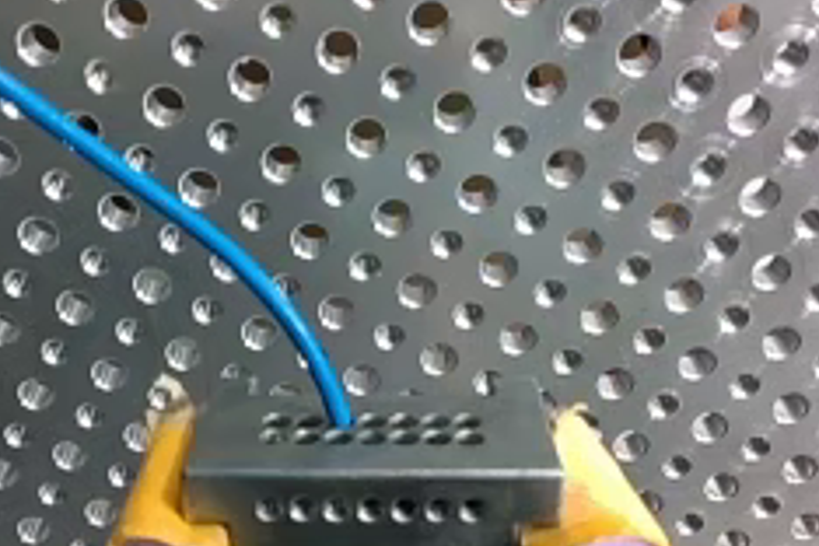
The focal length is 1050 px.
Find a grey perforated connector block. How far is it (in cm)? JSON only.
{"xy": [414, 488], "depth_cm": 11.2}
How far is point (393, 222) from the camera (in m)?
0.247
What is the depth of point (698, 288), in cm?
25.3
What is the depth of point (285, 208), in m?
0.241
